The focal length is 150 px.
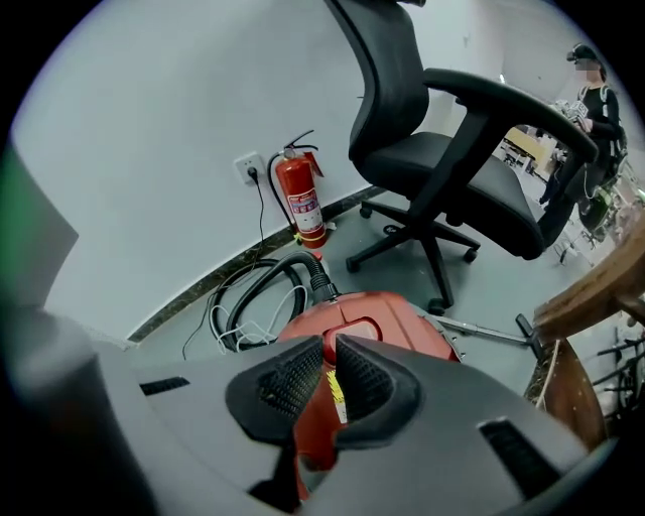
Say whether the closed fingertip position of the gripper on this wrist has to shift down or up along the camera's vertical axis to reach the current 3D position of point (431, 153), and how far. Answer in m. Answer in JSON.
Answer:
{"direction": "up", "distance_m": 0.314}

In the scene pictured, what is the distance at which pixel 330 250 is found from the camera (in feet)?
2.553

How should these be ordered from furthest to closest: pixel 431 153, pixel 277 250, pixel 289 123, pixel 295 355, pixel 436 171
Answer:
pixel 277 250 > pixel 289 123 > pixel 431 153 > pixel 436 171 > pixel 295 355

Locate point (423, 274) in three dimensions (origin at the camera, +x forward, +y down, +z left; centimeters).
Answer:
(64.3, 7.8, -46.3)

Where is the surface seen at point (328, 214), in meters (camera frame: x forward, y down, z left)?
(0.858, -0.253, -0.016)

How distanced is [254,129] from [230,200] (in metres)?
0.273

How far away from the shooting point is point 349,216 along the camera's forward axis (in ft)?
2.975

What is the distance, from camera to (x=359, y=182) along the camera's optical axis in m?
0.835

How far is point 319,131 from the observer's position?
0.527 meters

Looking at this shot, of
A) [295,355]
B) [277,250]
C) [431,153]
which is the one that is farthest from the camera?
[277,250]

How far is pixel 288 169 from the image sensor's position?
1.518 feet

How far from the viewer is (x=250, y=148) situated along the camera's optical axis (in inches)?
17.40

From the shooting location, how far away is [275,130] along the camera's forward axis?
1.453ft

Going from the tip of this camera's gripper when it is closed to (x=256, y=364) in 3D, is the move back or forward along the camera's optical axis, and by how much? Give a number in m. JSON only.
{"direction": "back", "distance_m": 0.049}

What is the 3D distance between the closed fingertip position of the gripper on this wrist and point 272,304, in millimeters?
545

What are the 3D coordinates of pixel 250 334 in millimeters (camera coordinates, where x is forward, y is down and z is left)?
(520, 295, 290)

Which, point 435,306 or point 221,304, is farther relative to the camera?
point 221,304

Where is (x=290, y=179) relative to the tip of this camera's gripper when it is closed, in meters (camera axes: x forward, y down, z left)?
(0.381, -0.324, 0.113)

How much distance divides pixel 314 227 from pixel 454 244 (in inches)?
31.25

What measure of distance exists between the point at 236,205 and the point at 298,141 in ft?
1.163

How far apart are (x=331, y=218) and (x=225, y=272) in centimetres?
65.1

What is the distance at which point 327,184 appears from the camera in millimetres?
726

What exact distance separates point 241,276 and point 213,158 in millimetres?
529

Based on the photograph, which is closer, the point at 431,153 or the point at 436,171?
the point at 436,171

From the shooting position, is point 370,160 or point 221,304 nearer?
point 370,160

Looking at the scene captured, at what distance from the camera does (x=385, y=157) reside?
30.6 centimetres

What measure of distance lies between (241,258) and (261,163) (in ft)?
1.430
